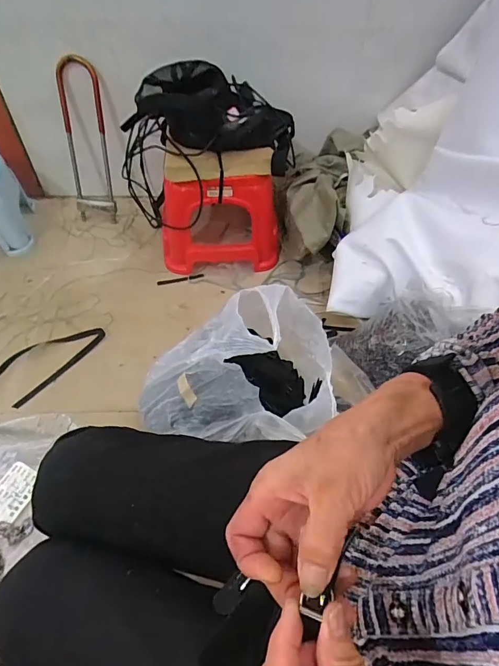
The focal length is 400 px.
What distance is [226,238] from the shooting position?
1281 millimetres

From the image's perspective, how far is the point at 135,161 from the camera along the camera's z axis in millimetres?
1068

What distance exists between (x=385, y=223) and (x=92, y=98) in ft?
2.666

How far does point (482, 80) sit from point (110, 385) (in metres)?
1.044

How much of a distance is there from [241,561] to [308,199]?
3.104 ft

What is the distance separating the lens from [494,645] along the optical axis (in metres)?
0.168

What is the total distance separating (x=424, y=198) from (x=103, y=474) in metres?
0.938

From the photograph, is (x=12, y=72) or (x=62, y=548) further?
(x=12, y=72)

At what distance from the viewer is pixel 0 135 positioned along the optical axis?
1.171 meters

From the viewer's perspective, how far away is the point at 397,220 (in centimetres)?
97.8

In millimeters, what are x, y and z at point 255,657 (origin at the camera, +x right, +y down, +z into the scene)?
(5, 230, 281)

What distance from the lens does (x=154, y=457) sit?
364 mm

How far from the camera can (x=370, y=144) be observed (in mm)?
1068

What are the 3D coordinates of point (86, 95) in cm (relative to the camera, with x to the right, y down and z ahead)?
(-41.9, -60.9, 106.1)

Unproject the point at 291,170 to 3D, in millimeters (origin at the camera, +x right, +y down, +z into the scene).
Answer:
(111, -426, 1070)

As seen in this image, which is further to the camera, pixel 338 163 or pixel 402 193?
pixel 338 163

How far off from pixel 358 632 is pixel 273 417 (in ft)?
1.113

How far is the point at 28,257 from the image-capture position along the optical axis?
1.143m

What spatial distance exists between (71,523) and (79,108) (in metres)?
1.103

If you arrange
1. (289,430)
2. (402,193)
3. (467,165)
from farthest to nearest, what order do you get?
(402,193) → (467,165) → (289,430)

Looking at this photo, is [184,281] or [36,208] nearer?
[184,281]

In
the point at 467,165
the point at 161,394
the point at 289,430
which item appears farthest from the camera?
the point at 467,165

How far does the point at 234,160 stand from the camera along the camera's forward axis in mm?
909
